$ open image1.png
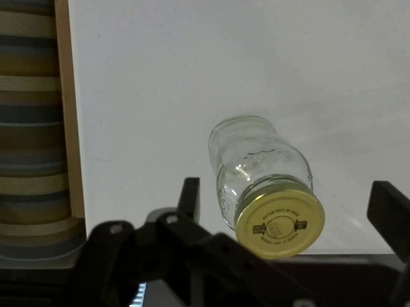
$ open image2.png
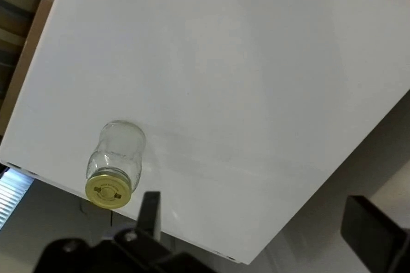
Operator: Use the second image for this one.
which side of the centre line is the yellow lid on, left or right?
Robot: Left.
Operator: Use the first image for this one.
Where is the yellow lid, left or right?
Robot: Right.
